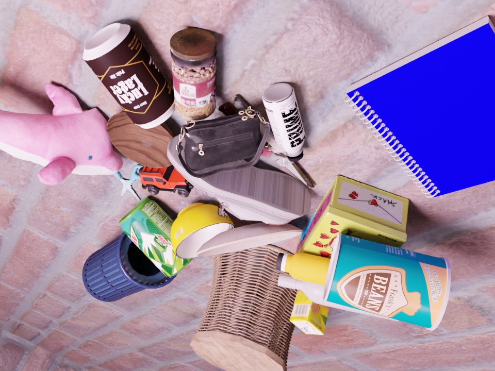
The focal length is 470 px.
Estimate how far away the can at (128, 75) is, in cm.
62.4
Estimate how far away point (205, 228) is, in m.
0.825
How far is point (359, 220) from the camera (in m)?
0.724
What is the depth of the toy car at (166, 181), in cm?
79.5
